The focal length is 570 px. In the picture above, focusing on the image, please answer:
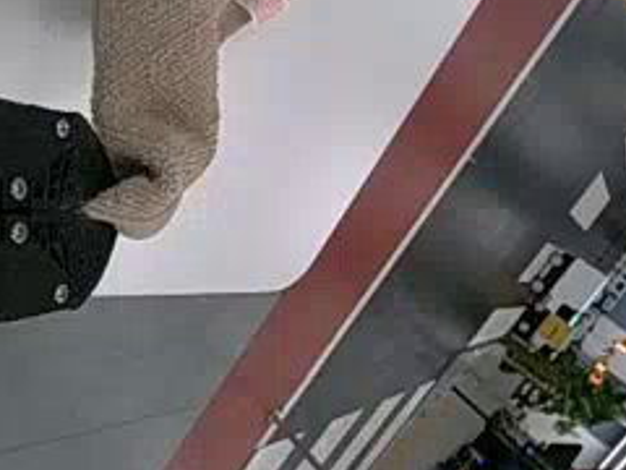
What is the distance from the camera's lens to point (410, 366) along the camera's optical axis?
16.601ft

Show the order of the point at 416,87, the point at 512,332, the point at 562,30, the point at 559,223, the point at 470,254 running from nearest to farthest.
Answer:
the point at 416,87 → the point at 562,30 → the point at 470,254 → the point at 559,223 → the point at 512,332

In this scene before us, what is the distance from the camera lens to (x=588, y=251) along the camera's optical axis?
8819 millimetres

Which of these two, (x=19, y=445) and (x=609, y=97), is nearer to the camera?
(x=19, y=445)

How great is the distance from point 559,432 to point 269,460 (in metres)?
5.944

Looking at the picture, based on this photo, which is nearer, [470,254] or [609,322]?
[470,254]

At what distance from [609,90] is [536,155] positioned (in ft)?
3.242

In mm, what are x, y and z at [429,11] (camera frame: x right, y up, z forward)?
(98, 189, 469)

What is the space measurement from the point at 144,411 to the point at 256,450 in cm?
145.6

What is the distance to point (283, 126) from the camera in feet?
1.393

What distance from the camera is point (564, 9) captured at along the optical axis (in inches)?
109.56

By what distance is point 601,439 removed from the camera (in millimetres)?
12309

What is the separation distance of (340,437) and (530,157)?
2658 millimetres

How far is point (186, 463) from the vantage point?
2.899 metres

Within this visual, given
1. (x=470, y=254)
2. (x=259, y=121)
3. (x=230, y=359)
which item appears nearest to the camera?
(x=259, y=121)

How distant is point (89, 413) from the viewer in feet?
6.516

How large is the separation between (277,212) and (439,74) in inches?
76.89

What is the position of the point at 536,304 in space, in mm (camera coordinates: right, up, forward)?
(3114, -956, 7977)

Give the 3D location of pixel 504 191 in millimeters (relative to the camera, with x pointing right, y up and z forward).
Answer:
(1336, 305, 3947)

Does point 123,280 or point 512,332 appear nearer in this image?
point 123,280

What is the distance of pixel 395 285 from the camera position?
3.468 m

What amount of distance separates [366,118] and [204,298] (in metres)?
1.640

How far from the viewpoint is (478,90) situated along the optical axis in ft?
8.605
